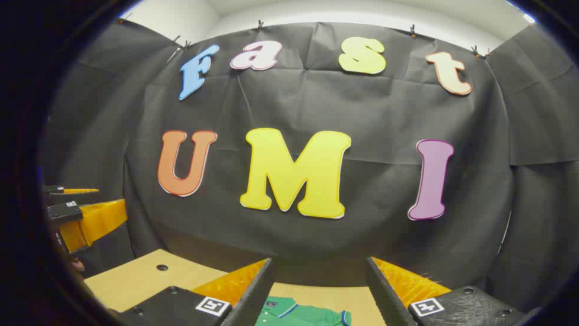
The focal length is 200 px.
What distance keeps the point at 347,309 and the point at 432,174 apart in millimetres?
600

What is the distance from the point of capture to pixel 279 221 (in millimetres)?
583

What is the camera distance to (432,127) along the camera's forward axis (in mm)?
540

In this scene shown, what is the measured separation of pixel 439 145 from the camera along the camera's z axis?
0.508 meters

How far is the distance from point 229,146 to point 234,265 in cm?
50.2

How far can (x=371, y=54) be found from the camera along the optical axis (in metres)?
0.663

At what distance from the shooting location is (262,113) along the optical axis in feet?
2.172

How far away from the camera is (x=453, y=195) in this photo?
1.560ft

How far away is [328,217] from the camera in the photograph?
55.5 centimetres

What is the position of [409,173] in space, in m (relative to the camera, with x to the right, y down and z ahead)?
(0.381, 0.032, 0.520)

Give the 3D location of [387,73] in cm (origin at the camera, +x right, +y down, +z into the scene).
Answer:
(38.3, -43.4, 63.3)

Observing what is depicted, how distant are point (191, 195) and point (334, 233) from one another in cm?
53.2

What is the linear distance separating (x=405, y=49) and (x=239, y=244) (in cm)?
121.5

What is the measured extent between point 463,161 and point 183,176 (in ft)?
3.495

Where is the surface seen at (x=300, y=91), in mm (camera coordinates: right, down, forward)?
(32, -303, 659)

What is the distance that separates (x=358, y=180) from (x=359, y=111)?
276mm

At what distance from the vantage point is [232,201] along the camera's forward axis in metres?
0.617

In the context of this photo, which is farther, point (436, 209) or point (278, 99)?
point (278, 99)

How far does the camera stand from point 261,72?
702 millimetres
